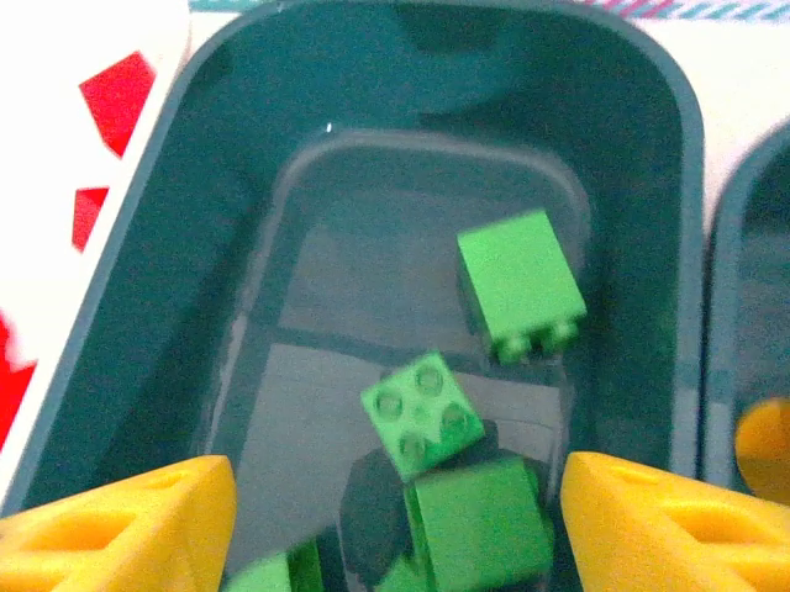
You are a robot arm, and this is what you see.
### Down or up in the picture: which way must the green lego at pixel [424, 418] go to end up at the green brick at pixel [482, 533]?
Down

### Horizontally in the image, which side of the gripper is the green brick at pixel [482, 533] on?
Right

